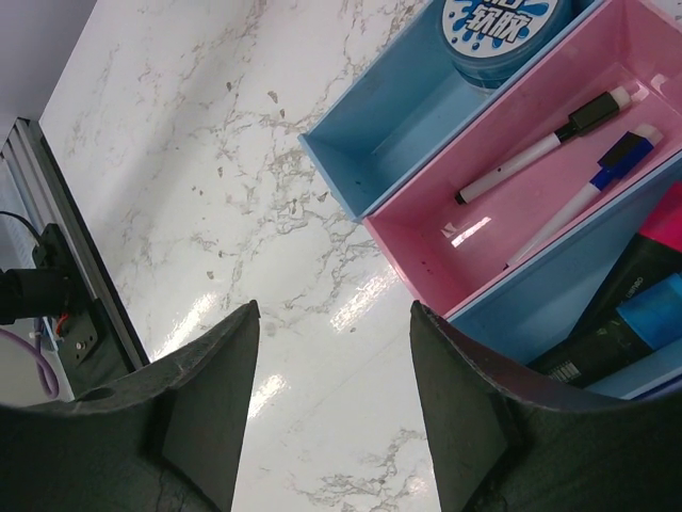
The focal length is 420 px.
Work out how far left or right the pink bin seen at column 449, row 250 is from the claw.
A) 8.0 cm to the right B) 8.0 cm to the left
A
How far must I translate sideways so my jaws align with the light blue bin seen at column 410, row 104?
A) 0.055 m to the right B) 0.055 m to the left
A
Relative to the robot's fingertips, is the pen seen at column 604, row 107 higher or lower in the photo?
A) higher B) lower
A
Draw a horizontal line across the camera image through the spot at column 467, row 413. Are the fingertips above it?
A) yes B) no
A
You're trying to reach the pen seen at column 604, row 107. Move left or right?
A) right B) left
A
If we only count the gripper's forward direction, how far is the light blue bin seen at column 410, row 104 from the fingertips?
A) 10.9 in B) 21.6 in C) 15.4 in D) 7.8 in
D
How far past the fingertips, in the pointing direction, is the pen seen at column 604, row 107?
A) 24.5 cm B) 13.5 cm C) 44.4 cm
B
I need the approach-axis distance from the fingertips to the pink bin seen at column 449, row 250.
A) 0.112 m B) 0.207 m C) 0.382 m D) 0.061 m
A
